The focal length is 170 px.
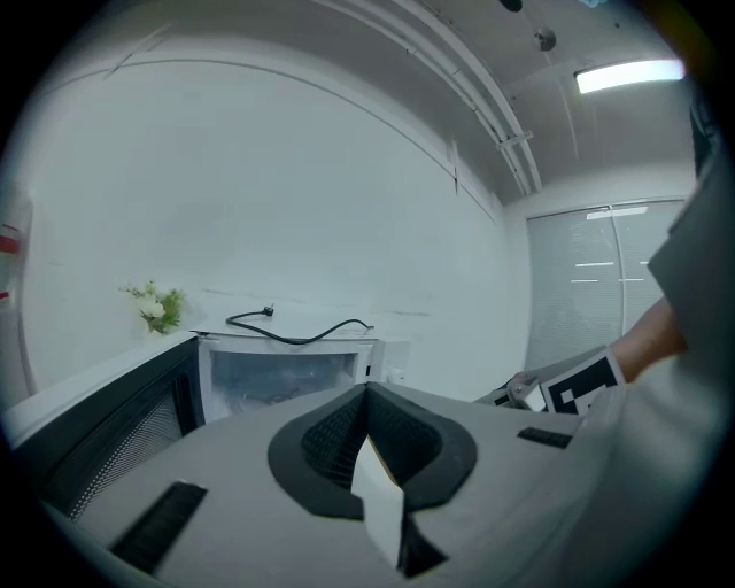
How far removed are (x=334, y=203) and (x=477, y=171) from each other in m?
1.989

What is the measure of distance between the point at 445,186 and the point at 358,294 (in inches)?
43.36

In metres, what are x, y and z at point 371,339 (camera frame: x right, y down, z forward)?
(0.006, 0.105, 0.390)

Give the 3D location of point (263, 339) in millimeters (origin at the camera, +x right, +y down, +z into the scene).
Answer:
(-178, 78, 262)

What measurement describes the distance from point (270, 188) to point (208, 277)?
1.233ft

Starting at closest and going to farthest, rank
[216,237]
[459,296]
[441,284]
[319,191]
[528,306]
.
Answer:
[216,237]
[319,191]
[441,284]
[459,296]
[528,306]

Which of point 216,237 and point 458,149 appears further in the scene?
point 458,149

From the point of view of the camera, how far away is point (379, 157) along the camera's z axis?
0.798 meters

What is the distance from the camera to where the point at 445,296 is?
1.067m

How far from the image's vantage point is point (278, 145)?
525 millimetres

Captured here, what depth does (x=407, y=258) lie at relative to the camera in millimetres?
883

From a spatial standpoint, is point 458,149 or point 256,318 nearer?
point 256,318

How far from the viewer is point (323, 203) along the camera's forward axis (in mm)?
639

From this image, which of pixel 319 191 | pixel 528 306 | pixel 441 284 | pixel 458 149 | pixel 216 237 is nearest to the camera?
pixel 216 237

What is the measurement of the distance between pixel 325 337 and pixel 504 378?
259.6cm

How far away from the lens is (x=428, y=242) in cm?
98.4

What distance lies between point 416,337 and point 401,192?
0.807m

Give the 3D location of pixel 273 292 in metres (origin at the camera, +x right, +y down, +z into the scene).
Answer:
(-0.322, -0.005, 0.545)

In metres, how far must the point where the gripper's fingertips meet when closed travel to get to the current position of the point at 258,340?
0.245

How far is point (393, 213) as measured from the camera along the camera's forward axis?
83.8 centimetres

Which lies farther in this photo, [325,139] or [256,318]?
[325,139]

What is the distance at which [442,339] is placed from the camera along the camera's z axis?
3.453 ft

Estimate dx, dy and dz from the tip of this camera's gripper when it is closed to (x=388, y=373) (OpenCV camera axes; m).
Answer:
(0.038, 0.132, 0.268)

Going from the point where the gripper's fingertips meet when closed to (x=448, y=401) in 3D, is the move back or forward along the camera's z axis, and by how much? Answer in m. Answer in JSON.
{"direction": "back", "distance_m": 0.030}

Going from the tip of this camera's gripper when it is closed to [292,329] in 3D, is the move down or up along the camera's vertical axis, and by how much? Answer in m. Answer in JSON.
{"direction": "down", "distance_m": 0.071}

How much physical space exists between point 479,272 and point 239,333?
1668 millimetres

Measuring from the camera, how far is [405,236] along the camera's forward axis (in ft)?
2.892
